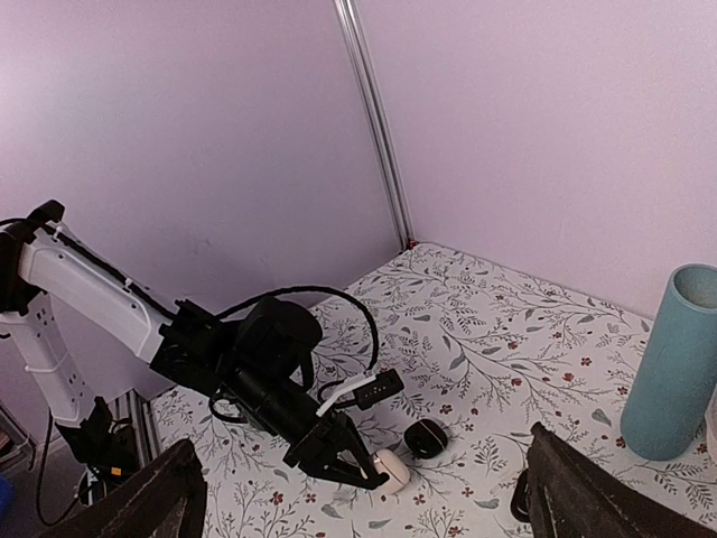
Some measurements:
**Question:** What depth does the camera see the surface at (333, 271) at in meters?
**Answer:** About 0.886 m from the camera.

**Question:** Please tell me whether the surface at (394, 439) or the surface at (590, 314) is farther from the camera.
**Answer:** The surface at (590, 314) is further.

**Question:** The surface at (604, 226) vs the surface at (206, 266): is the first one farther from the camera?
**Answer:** No

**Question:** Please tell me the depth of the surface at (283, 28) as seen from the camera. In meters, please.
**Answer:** It's 0.658 m away.

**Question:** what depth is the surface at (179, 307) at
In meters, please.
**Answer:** I'd say 0.381 m.

